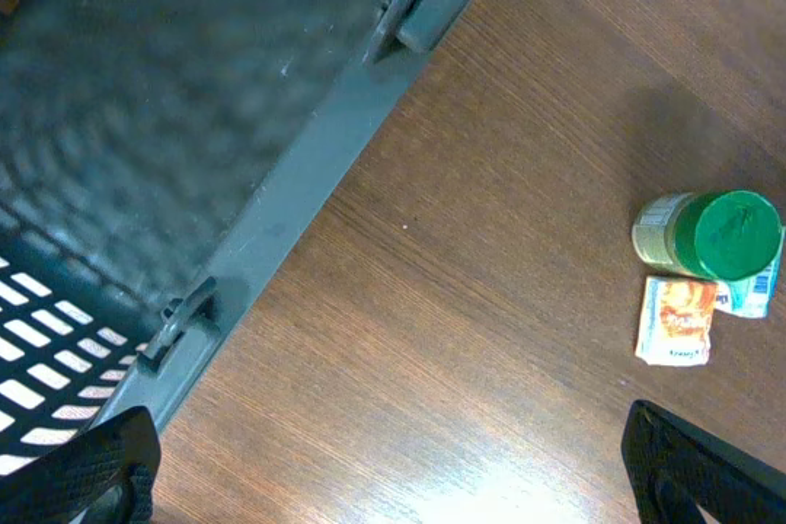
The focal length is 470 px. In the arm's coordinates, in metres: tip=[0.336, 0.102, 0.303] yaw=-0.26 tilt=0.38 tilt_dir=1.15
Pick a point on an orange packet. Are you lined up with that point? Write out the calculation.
Orange packet: at (679, 303)
Where the gripper would land: (368, 273)
Error right in the image ≈ 0.264 m
Error up in the image ≈ -0.021 m
Image right, in the arm's axes = (cos(yaw), sin(yaw)) = (cos(-0.26), sin(-0.26)) = (0.966, -0.257)
Image up, in the arm's axes = (-sin(yaw), cos(yaw)) = (0.257, 0.966)
Move = error right × image right + error up × image up = 0.264 × (0.966, -0.257) + (-0.021) × (0.257, 0.966) = (0.250, -0.088) m
New position = tip + move = (0.336, 0.102) + (0.250, -0.088) = (0.586, 0.014) m
Distance to move = √(0.250² + (-0.088)²) = 0.265 m
Lined up (within 0.02 m)? 0.265 ≥ 0.02, so no
